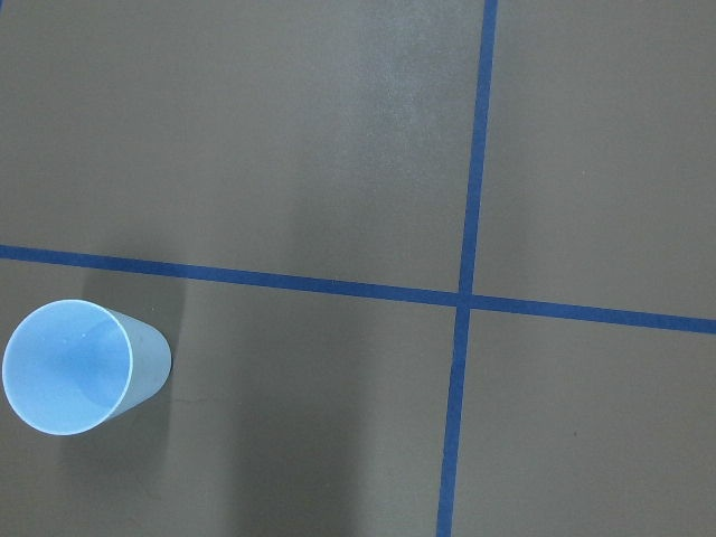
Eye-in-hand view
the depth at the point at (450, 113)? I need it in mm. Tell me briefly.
The distance between the lens and the point at (450, 113) is 391 mm.
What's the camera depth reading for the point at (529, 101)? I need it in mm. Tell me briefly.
Relative to the camera, the point at (529, 101) sits at a depth of 389 mm.
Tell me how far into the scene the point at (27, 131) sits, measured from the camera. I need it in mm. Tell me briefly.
The distance from the camera to the point at (27, 131) is 404 mm.
